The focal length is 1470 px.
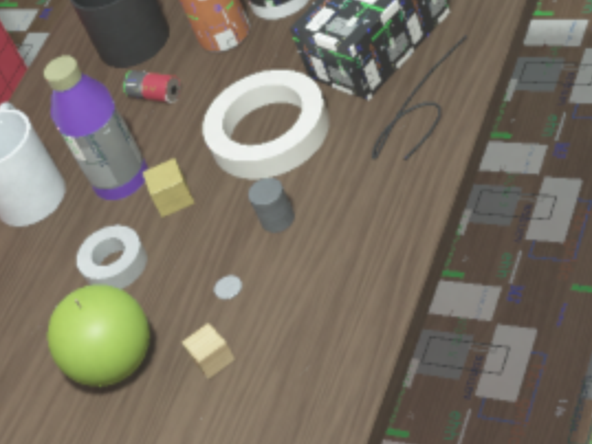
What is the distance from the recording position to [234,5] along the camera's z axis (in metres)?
1.404

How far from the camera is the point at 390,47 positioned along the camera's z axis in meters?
1.325

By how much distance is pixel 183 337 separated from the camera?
3.978ft

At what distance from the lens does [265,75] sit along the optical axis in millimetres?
1356

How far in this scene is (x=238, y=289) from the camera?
1.227 metres

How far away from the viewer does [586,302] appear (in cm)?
206.1

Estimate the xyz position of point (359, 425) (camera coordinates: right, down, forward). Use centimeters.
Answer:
(4.7, 15.1, 110.9)

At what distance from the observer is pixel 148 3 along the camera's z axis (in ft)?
4.693

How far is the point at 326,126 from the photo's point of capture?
131.8 centimetres

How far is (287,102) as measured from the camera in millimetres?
1359
